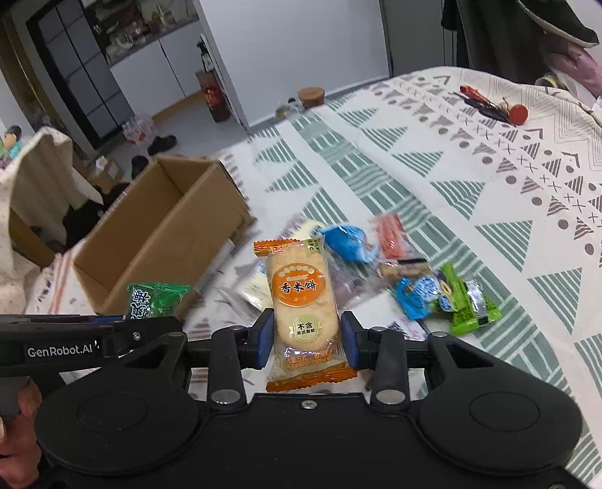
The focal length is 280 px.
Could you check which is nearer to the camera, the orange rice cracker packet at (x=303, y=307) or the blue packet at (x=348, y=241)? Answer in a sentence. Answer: Looking at the orange rice cracker packet at (x=303, y=307) and the blue packet at (x=348, y=241), the camera sits closer to the orange rice cracker packet.
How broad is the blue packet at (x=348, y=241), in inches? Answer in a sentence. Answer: The breadth of the blue packet at (x=348, y=241) is about 1.4 inches.
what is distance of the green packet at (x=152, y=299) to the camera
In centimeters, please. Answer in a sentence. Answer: In this image, the depth of the green packet at (x=152, y=299) is roughly 18.4 centimeters.
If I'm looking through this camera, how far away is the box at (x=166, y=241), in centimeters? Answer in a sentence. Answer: From the viewpoint of this photo, the box at (x=166, y=241) is 25.2 centimeters away.
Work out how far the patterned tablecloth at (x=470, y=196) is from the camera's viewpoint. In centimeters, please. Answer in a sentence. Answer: In this image, the depth of the patterned tablecloth at (x=470, y=196) is roughly 29.7 centimeters.
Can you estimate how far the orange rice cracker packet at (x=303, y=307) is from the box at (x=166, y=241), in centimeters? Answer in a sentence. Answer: Measured in 3D, the distance from the box at (x=166, y=241) to the orange rice cracker packet at (x=303, y=307) is 18.5 centimeters.
